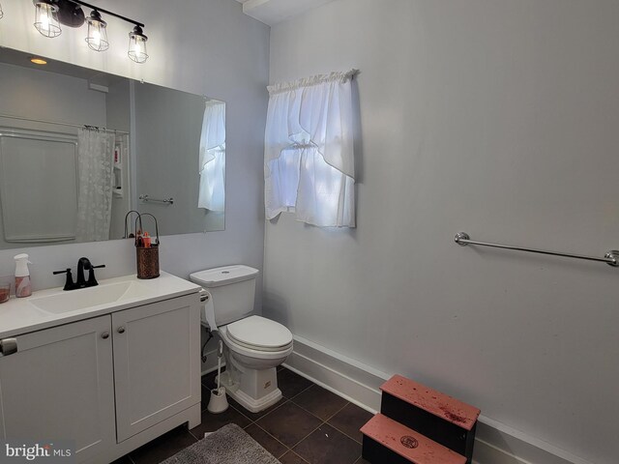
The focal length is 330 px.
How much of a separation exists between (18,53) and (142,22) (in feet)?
2.07

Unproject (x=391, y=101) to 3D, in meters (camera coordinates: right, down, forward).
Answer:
(0.46, -0.73, 1.86)

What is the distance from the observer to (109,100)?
172cm

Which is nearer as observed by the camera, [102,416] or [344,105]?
[102,416]

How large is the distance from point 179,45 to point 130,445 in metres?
2.14

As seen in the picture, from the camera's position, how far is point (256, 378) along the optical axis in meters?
1.99

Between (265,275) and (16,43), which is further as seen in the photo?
(265,275)

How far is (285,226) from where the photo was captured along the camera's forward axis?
8.17 feet

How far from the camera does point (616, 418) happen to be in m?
1.32

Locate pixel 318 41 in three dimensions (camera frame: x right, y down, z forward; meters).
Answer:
(0.06, -1.25, 2.17)

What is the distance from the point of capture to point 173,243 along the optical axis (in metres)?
2.09

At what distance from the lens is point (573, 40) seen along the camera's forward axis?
1.32 meters

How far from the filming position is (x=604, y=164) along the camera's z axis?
4.24ft

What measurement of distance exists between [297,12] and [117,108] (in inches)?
53.1

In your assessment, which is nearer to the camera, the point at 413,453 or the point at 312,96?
the point at 413,453

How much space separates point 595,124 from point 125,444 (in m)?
2.41

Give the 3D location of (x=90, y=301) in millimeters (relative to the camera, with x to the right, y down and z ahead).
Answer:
(-1067, 337, 1623)

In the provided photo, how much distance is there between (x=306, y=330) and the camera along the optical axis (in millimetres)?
2432

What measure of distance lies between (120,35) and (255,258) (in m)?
1.61

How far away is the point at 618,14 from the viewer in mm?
1233

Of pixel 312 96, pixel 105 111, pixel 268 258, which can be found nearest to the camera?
pixel 105 111

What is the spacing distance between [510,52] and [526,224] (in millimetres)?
764

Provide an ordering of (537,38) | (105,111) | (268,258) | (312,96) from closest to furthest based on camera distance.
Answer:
(537,38) → (105,111) → (312,96) → (268,258)
